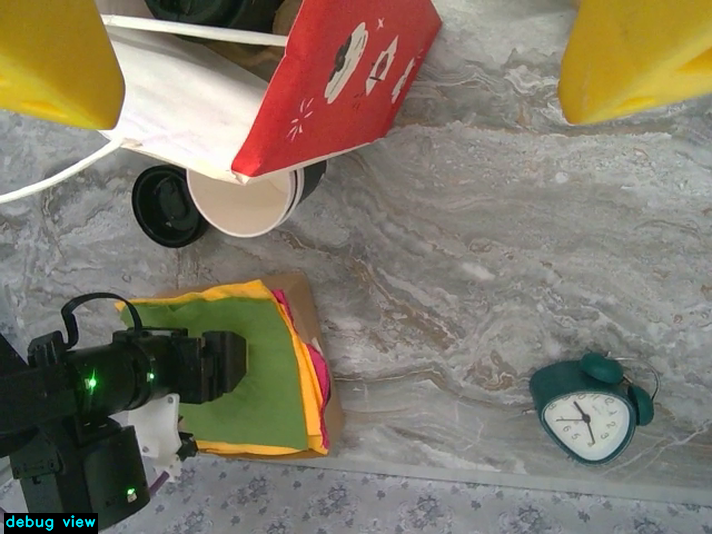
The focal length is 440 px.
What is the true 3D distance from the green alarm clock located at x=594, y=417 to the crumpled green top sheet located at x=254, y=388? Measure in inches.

Approximately 13.7 inches.

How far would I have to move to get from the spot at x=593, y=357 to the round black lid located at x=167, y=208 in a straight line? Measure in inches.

Approximately 18.4 inches.

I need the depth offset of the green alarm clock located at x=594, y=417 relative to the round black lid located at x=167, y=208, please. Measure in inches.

Approximately -3.5 inches.

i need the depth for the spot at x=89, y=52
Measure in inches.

Approximately 3.2 inches.

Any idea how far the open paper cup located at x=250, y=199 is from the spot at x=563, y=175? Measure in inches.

Approximately 10.7 inches.

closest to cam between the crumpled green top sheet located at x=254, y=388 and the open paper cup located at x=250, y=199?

The open paper cup.

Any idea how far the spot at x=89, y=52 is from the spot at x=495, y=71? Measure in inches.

Approximately 14.2 inches.

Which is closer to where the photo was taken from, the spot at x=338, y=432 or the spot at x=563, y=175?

The spot at x=563, y=175.

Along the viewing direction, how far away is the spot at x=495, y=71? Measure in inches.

Approximately 14.6 inches.

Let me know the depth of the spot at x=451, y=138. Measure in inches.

Approximately 15.8 inches.

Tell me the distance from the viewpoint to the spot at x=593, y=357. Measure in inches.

Approximately 15.9 inches.

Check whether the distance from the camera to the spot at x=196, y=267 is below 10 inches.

Nope.

